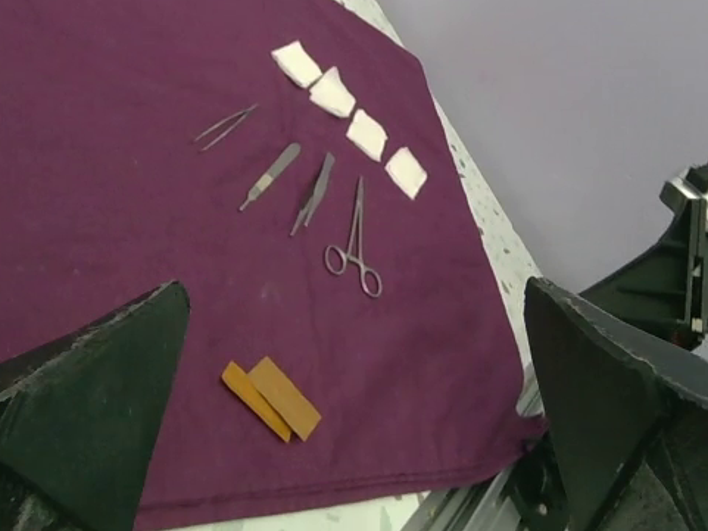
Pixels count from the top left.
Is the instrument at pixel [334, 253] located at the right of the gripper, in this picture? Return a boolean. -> False
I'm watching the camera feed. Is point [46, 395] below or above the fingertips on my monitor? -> Below
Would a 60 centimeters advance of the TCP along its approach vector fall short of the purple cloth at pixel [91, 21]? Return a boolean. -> False
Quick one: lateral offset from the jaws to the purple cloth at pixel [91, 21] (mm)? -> Left: 214 millimeters
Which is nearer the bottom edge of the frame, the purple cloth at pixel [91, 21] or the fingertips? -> The fingertips
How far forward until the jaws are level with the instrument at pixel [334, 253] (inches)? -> 8.4 inches
